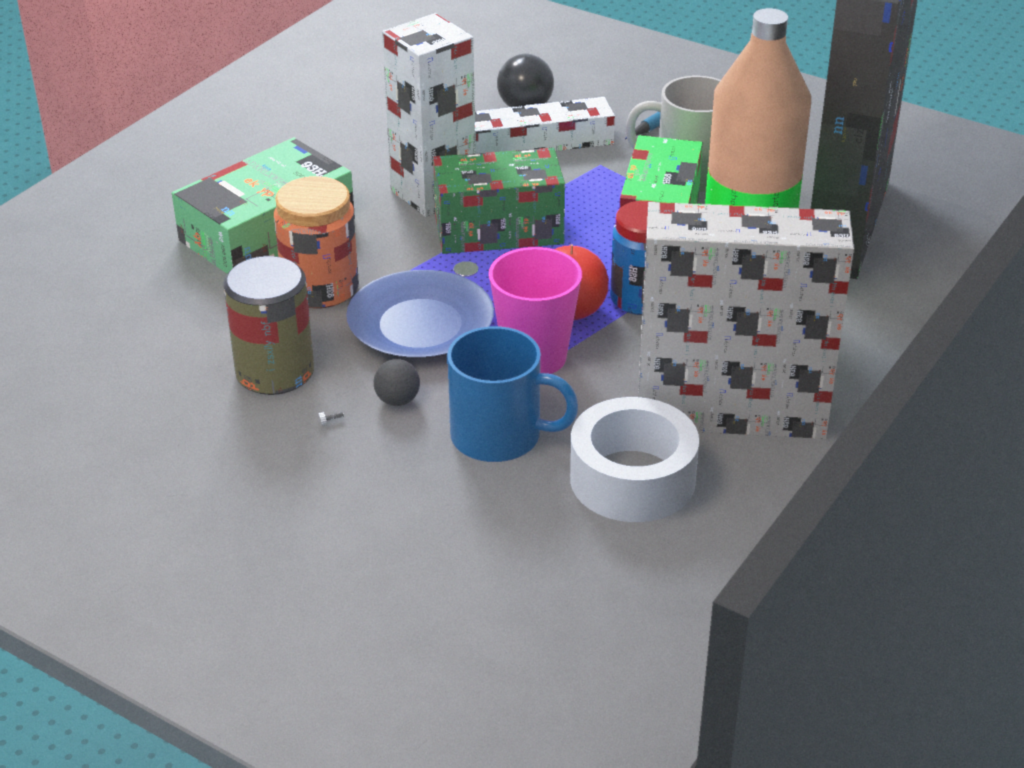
Which of pixel (617,180) and pixel (636,693) is the camera farther from?
Answer:
pixel (617,180)
Depth estimate for the box at (744,315), please.
Answer:
145 centimeters
Is the gap between the camera and pixel (825,179) smaller than 80 centimeters? (yes/no)
Answer:
no
What distance is pixel (954,667) from the camera at?
Answer:
146 centimeters
How far apart, point to point, are the box at (744,315) and pixel (515,702)?
Answer:
39 centimeters
Tell me how much more distant pixel (386,362) is than pixel (515,702).
Answer:
26 centimeters
Any idea how far pixel (954,667) is from pixel (814,130)?
Answer:
73 centimeters
Depth of pixel (814,130) from the viewer?
Answer:
195 centimeters
